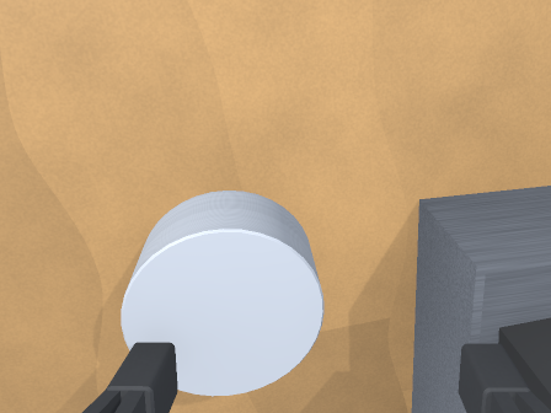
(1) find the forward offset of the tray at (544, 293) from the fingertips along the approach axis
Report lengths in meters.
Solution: about 0.042 meters
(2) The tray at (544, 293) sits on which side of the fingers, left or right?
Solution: right
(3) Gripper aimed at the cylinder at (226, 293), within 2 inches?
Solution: yes
